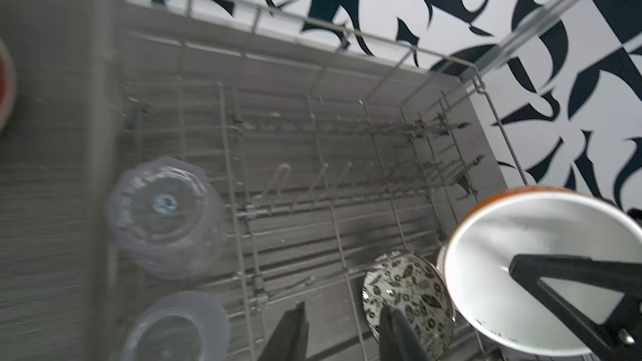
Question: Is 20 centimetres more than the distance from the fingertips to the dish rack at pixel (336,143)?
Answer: No

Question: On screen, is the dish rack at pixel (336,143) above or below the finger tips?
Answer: Above

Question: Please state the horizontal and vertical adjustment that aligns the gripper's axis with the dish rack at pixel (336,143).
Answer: 0.1 centimetres to the left, 10.3 centimetres down

